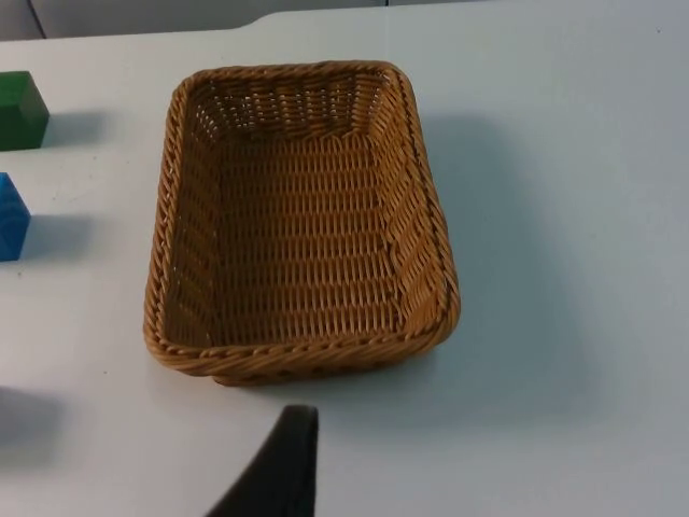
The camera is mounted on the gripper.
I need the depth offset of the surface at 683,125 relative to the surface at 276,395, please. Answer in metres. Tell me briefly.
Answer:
About 0.165m.
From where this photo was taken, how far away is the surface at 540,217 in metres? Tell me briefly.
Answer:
I'd say 0.554m.
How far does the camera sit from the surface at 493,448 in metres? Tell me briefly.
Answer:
Around 0.430m.
